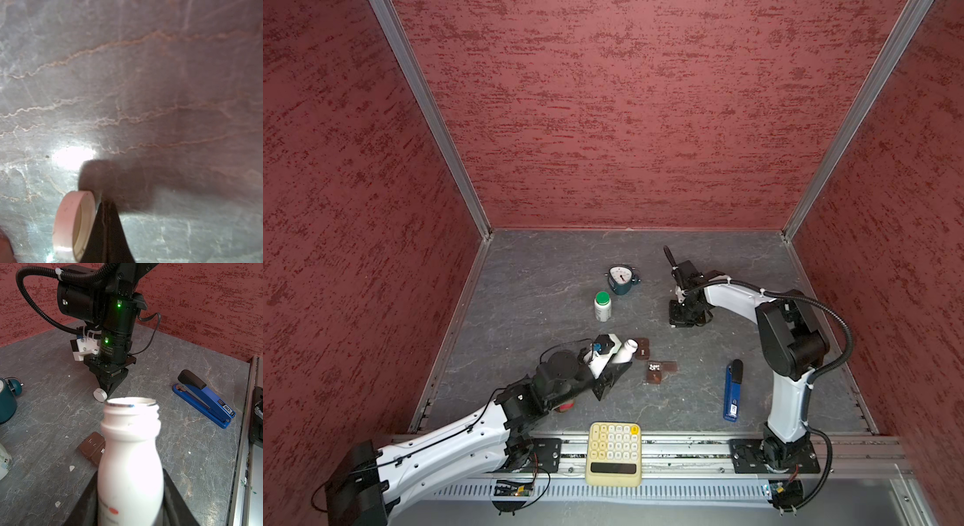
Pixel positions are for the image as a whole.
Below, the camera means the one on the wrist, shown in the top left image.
Measure the white cap at column 73, row 223 to the spot at pixel column 165, row 101, straight line. Answer: 7.0 cm
Work out how far the spot at pixel column 109, row 250 is from the spot at pixel column 163, row 123. Answer: 5.7 cm
Please give distance of the spot at pixel column 204, row 21 from the spot at pixel column 122, row 212. Answer: 10.0 cm
For this image, determine the depth of the spot at pixel column 165, row 101. Answer: 7.1 cm
please estimate depth for the white cap at column 73, row 223 Answer: 6.9 cm
From the camera's point of view, which is nearer: the spot at pixel column 122, row 212 or the spot at pixel column 163, row 123? Answer: The spot at pixel column 163, row 123
what is distance between the spot at pixel column 113, row 72 and the spot at pixel column 241, row 21 Answer: 4.9 cm
Tell me how far into the scene the spot at pixel column 113, row 72 sits, measured from the camera. Answer: 6.6 cm
